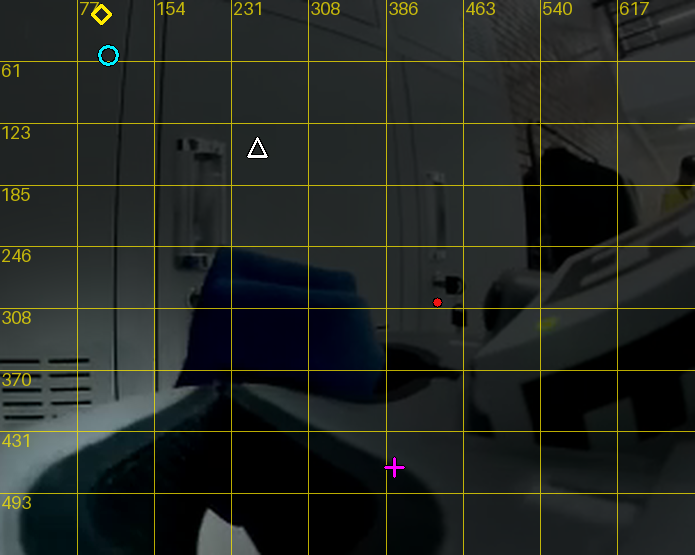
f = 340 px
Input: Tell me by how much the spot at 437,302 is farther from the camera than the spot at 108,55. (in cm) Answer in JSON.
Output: {"result_cm": 24.9}
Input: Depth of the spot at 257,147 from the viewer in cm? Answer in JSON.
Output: {"result_cm": 27.6}
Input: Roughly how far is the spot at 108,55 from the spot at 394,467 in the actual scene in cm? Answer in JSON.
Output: {"result_cm": 30.5}
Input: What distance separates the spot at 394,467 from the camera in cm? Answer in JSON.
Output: {"result_cm": 7.5}
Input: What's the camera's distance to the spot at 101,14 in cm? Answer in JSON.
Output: {"result_cm": 17.8}
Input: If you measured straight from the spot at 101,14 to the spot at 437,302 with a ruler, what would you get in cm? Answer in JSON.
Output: {"result_cm": 45.8}
